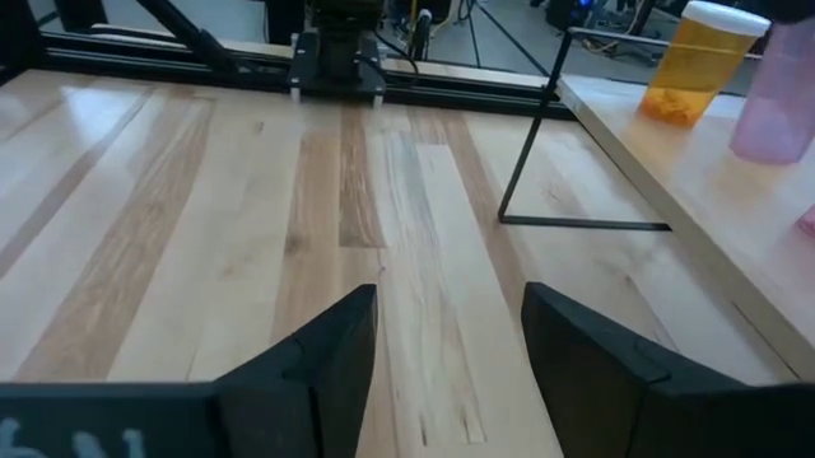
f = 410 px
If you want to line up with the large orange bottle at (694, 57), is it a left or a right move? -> right
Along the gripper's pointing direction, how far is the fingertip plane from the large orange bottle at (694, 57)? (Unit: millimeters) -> 175
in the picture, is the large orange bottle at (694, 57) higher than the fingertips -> yes
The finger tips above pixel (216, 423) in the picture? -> yes
